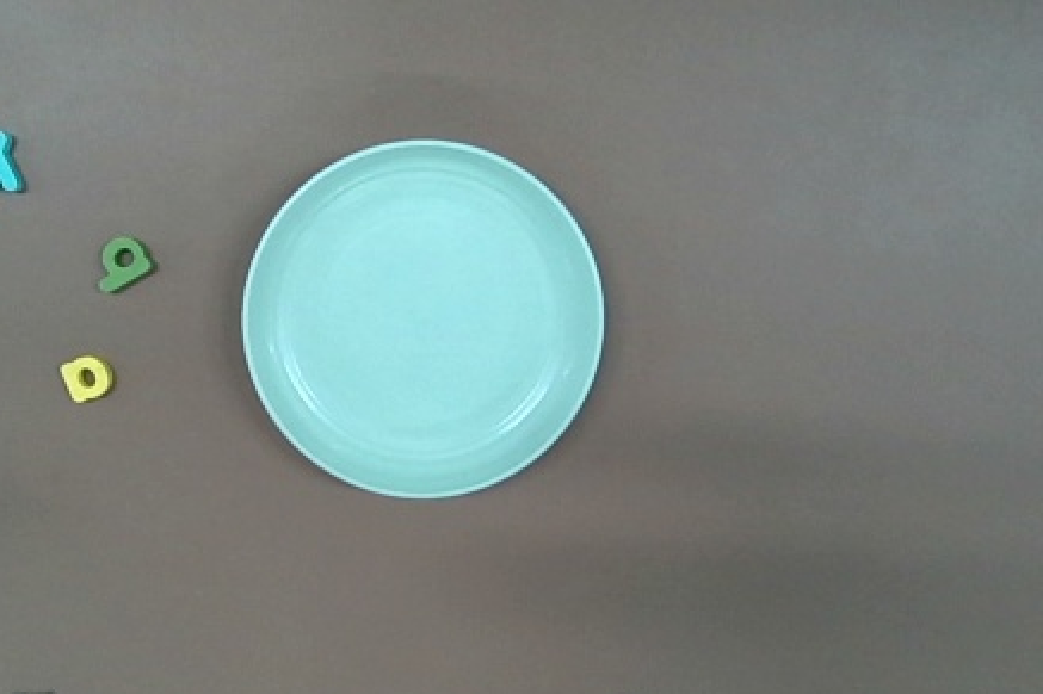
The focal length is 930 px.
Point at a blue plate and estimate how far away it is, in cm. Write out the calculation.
Pixel: (423, 323)
Opposite edges: (244, 319), (602, 319)
Apparent size = 602 - 244 = 358 px
True size ≈ 19.8 cm
Depth = focal length · true size / apparent size = 930 · 19.8 / 358 = 51.4 cm
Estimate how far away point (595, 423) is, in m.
0.55
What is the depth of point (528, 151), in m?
0.52
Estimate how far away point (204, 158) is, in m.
0.52
